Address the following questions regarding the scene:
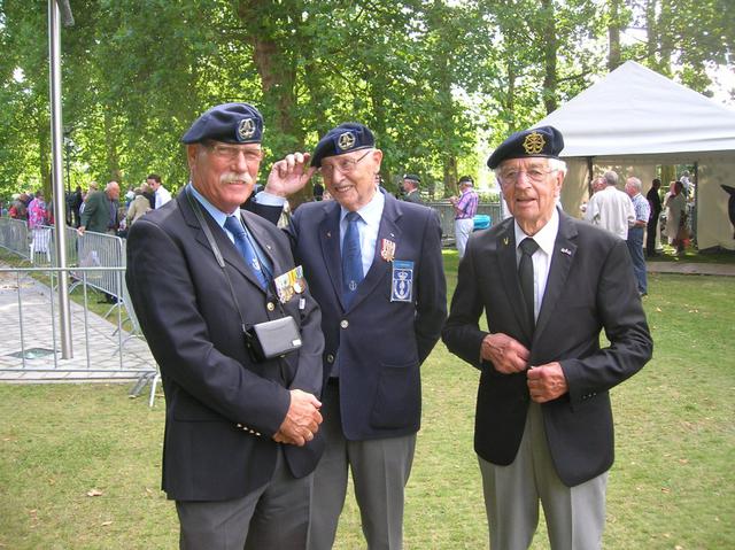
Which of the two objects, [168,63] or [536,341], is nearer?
[536,341]

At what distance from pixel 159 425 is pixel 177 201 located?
4144 millimetres

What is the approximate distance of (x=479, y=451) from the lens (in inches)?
113

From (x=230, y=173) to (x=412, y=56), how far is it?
11790 millimetres

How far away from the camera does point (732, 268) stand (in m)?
15.8

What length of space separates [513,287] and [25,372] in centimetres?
684

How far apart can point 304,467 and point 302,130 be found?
40.6 feet

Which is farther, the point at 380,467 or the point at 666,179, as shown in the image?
the point at 666,179

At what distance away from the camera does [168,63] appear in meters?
14.1

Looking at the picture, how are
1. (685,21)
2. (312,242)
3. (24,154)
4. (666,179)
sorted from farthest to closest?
1. (24,154)
2. (666,179)
3. (685,21)
4. (312,242)

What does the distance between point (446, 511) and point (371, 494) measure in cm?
148

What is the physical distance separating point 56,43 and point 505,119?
887 centimetres

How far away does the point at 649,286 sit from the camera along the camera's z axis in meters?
13.9

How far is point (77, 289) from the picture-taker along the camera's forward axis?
535 inches

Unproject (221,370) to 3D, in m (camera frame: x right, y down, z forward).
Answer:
(-0.45, 0.29, 2.25)

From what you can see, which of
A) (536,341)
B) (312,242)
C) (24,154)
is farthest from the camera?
(24,154)

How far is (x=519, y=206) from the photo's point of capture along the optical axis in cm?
268

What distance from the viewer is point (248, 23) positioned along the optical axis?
46.9ft

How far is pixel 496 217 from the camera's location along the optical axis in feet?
77.3

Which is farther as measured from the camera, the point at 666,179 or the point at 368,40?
the point at 666,179

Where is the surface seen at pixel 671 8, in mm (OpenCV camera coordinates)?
(10235, -8977, 24797)

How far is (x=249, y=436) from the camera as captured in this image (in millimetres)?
2398

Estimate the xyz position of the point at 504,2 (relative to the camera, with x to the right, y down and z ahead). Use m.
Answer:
(2.90, -5.75, 15.55)
